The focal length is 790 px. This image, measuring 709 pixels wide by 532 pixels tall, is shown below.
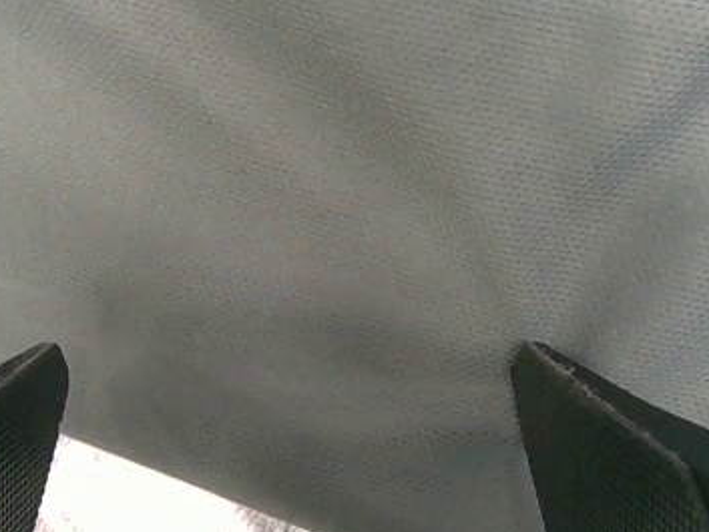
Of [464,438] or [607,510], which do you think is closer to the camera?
[607,510]

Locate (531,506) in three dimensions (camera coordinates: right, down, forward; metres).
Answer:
(0.036, 0.050, 0.165)

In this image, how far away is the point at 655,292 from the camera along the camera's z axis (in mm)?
148

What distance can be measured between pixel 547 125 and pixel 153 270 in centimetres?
8.2

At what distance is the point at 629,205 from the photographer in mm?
144

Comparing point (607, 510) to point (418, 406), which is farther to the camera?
point (418, 406)

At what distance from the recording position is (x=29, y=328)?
170 mm

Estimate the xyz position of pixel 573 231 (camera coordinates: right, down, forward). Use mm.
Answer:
(40, -6, 147)

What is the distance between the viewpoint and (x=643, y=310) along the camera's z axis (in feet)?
0.491

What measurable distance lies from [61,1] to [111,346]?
7.2cm

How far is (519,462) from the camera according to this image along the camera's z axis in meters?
0.162

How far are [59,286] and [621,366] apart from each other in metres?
0.115

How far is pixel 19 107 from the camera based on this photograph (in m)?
0.154

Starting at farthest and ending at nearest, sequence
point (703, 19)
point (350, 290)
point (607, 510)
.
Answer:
point (350, 290)
point (703, 19)
point (607, 510)

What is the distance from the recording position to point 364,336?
159 millimetres

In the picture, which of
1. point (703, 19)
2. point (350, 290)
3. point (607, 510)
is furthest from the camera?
point (350, 290)

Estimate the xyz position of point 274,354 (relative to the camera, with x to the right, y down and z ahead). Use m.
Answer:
(-0.017, 0.018, 0.163)

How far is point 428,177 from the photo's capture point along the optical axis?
0.148 metres

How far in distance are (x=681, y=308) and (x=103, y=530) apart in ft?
0.447

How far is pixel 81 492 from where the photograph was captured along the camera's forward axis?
18.1 centimetres

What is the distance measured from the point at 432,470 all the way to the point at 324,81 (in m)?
0.082

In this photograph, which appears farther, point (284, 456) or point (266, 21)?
point (284, 456)

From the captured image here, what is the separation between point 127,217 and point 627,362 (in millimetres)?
102
